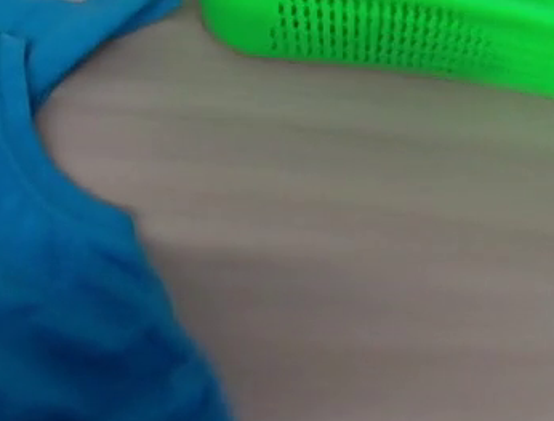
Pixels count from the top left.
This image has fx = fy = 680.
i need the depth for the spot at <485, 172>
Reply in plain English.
From the lens, the spot at <485, 172> is about 15.6 inches away.
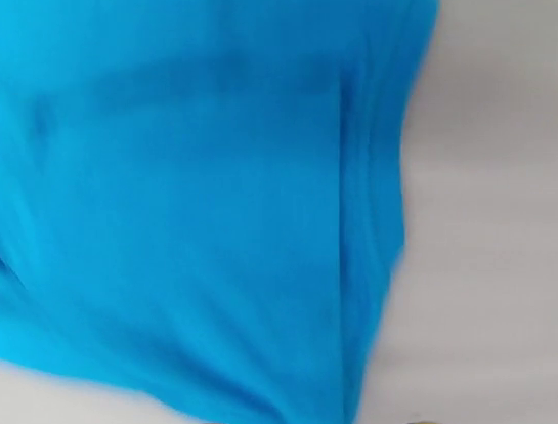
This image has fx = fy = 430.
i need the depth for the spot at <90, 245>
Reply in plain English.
From the lens, the spot at <90, 245> is about 8.1 inches away.
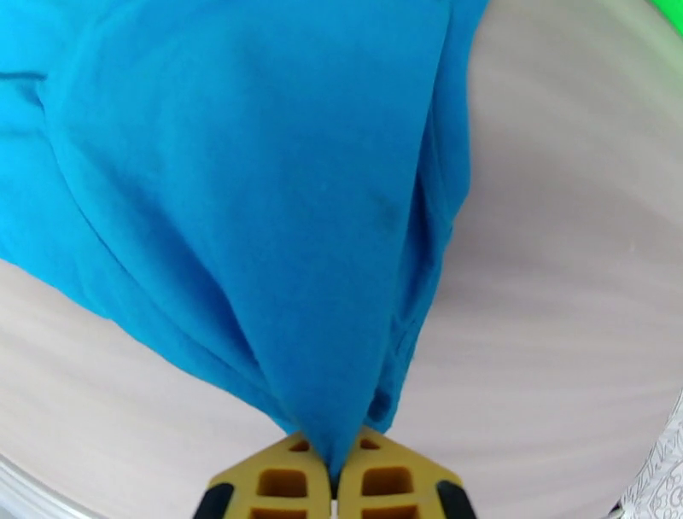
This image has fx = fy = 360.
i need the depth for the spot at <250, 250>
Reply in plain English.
From the lens, the spot at <250, 250> is about 5.2 inches away.
